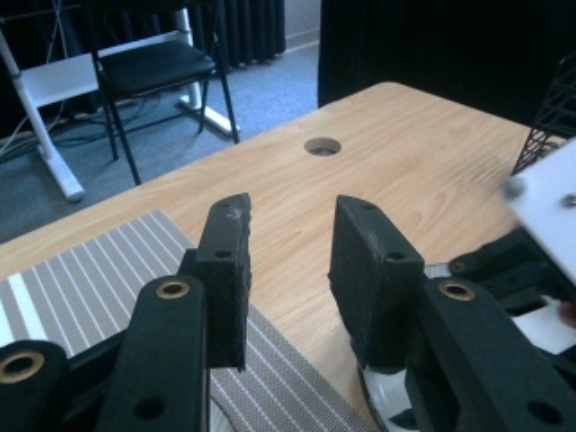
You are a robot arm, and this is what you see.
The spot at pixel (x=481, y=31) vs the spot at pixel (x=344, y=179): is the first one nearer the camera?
No
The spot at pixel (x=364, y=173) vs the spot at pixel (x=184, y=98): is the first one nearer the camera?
Yes
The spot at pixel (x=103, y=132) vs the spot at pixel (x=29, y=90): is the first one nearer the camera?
No
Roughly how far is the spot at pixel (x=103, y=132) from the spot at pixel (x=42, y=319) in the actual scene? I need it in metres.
1.73 m
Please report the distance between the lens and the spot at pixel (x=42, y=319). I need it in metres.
0.32 m
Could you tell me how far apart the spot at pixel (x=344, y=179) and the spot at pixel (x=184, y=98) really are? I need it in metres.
1.77 m
